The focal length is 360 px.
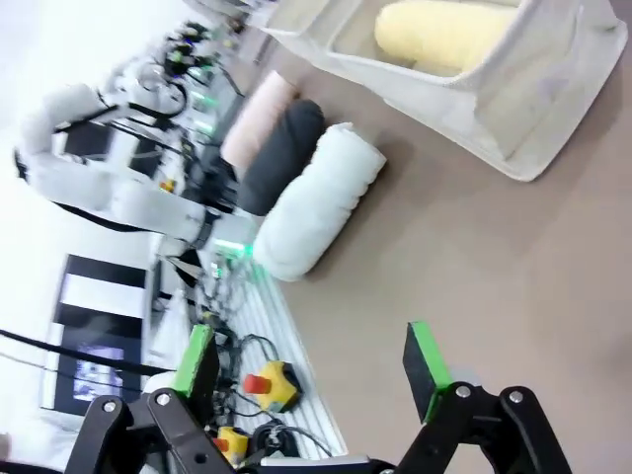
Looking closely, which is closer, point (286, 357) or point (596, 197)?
point (596, 197)

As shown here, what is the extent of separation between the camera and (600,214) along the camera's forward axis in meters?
0.215

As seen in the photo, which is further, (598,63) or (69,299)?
(69,299)

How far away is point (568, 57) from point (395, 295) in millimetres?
284

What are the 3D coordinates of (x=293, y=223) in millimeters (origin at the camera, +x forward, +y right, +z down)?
(435, -28, -25)

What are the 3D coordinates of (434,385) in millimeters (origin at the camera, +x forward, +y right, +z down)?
(104, 38, 45)

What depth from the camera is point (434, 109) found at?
0.926 ft

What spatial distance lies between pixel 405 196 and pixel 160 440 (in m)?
0.358

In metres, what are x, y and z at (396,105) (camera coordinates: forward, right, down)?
(0.444, 0.107, -0.186)

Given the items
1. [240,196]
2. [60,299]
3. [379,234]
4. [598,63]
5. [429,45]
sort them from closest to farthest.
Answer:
[598,63]
[429,45]
[379,234]
[240,196]
[60,299]

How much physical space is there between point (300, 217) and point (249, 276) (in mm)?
575

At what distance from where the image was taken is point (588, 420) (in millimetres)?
179

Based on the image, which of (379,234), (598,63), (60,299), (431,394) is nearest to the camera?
(431,394)

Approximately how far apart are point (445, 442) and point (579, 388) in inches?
8.02

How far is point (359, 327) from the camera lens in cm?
39.4

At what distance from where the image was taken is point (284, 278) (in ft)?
1.546

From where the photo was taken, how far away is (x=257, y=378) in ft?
2.076

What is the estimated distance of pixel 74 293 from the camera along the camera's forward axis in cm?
107.1

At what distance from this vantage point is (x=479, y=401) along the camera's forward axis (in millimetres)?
95

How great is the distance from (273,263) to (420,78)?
29.3cm

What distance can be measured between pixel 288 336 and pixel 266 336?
0.093 m

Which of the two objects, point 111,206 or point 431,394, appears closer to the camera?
point 431,394

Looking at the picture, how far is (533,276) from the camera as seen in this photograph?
25.3 cm
